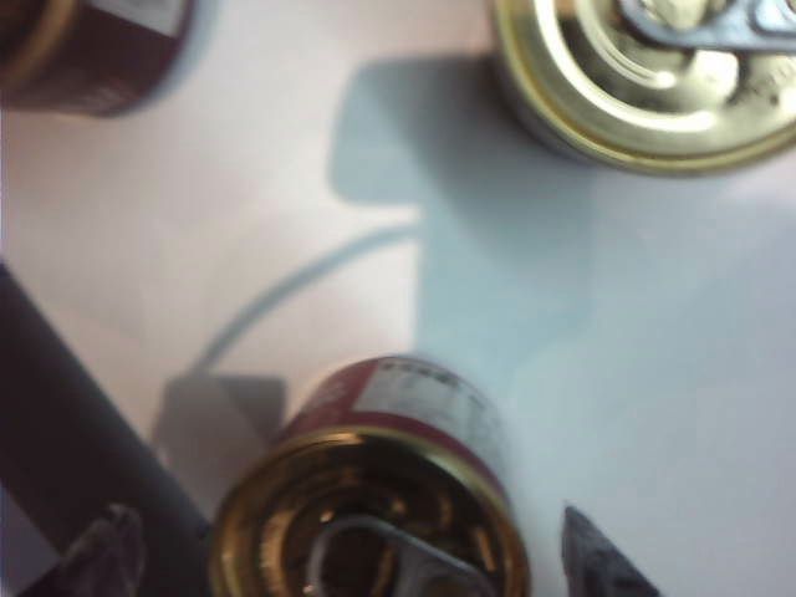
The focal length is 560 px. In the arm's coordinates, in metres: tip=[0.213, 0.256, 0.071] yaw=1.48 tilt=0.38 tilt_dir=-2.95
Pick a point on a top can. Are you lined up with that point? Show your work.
Top can: pixel (628, 100)
Spot straight below the gripper: (353, 513)
Gap right in the image ≈ 0.039 m
Gap up in the image ≈ 0.067 m
Image right, in the arm's axes = (cos(yaw), sin(yaw)) = (cos(1.48), sin(1.48)) = (0.091, 0.996)
Image up, in the arm's axes = (-sin(yaw), cos(yaw)) = (-0.996, 0.091)
Move = gap right × image right + gap up × image up = 0.039 × (0.091, 0.996) + 0.067 × (-0.996, 0.091) = (-0.063, 0.045) m
Goal = tip + move = (0.213, 0.256) + (-0.063, 0.045) = (0.150, 0.301) m
Length of the move = √((-0.063)² + 0.045²) = 0.077 m
Lined up (within 0.02 m)? 0.077 ≥ 0.02, so no
